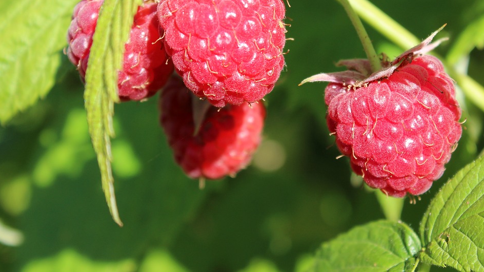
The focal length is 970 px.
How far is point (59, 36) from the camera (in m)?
0.184
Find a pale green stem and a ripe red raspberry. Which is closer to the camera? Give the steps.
Pale green stem: at (370, 17), depth ≈ 17.0 cm
Ripe red raspberry: at (394, 119), depth ≈ 14.4 cm
Comparison: 14.4 < 17.0
Closer: ripe red raspberry
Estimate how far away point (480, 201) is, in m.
0.146
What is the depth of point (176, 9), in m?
0.137
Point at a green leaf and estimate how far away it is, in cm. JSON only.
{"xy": [114, 45], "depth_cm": 12.4}
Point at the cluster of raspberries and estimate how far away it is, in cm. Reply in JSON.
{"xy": [250, 64], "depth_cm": 13.7}
